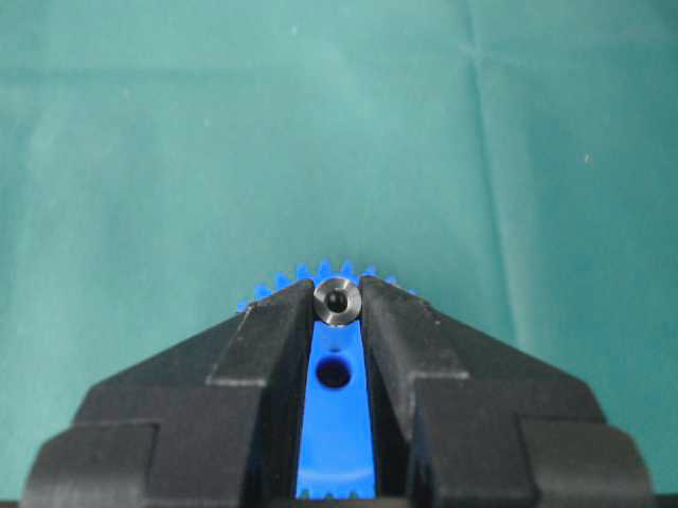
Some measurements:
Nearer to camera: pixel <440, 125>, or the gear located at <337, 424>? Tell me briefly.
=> Going with the gear located at <337, 424>.
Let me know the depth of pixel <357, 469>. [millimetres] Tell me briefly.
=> 226 millimetres.
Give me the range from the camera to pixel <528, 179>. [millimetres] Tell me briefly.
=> It's about 301 millimetres away.
